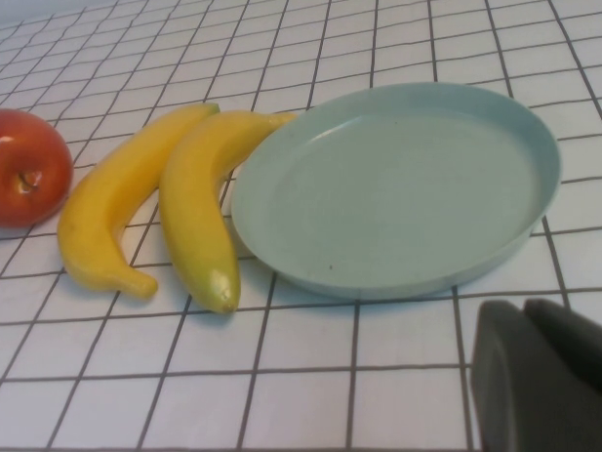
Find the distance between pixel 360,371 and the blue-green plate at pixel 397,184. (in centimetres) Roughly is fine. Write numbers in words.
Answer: Twelve centimetres
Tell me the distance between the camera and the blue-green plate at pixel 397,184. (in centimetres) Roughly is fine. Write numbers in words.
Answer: Thirty-four centimetres
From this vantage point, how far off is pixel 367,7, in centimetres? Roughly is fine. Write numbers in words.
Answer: Fifty-six centimetres
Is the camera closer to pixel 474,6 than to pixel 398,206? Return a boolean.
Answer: False
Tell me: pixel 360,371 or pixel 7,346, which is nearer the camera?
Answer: Pixel 360,371
